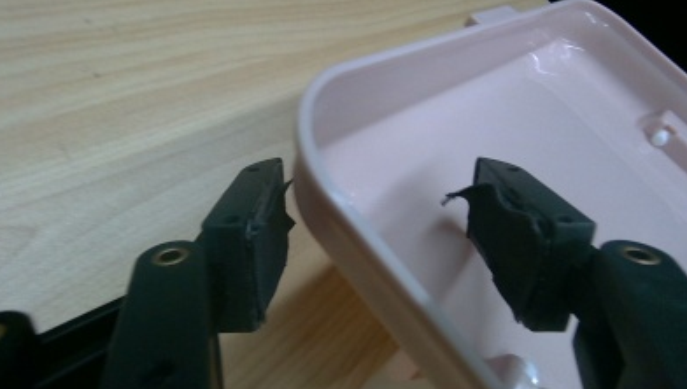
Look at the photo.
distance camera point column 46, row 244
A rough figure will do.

13 cm

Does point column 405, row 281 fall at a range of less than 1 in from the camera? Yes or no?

no

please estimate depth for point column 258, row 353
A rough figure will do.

15 cm

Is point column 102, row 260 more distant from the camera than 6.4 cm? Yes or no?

yes

